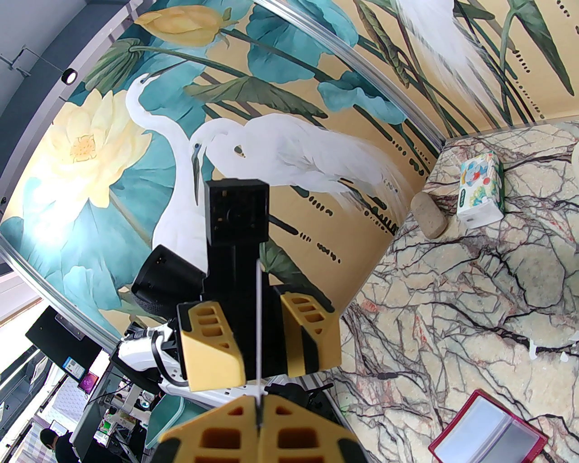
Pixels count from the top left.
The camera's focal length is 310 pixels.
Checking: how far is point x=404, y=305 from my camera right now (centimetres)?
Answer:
around 53.2cm
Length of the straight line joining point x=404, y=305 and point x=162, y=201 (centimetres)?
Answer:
around 58.2cm
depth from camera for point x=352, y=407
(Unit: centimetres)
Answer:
around 46.7cm
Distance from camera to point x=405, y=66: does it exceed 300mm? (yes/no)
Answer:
yes
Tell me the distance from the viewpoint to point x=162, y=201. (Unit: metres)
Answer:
around 0.699m
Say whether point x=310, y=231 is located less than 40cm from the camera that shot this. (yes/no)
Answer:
no
